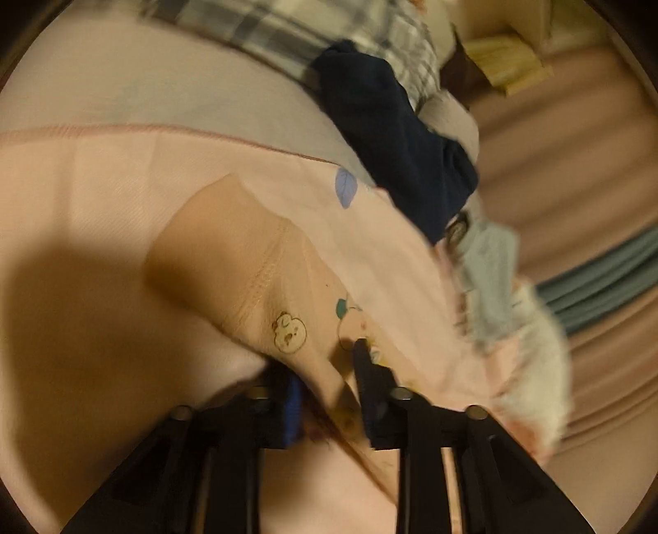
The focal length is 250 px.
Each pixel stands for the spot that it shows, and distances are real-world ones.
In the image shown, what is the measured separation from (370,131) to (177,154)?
229mm

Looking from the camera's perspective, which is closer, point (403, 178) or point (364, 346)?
point (364, 346)

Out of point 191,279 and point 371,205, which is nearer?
point 191,279

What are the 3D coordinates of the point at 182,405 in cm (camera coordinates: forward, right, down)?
(6.6, -4.8, 4.1)

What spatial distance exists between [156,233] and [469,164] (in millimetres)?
397

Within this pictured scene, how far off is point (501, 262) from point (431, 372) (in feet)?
1.163

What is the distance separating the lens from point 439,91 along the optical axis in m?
0.443

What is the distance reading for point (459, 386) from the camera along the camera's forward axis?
0.248 metres

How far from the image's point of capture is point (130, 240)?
0.217ft

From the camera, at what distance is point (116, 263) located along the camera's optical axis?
6.1cm

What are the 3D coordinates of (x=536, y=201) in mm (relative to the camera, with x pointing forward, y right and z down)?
(905, 1043, -402)

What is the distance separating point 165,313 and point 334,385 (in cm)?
6.8

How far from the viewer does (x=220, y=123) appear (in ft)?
0.387

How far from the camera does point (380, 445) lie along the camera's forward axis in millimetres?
62

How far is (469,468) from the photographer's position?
46 mm

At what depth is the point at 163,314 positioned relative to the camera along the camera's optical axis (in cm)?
7.2

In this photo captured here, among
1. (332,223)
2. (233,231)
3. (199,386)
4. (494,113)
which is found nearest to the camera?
(199,386)
